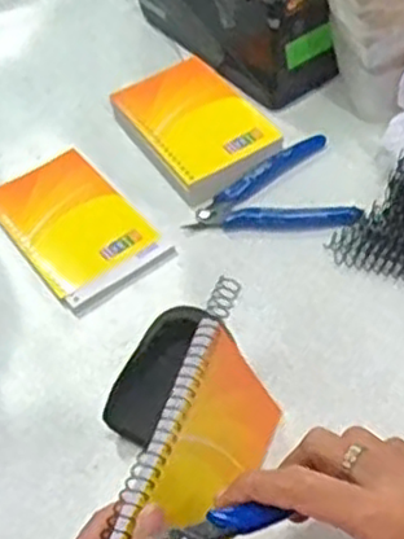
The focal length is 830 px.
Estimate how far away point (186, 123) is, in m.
0.627
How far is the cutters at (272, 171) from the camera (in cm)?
60.3
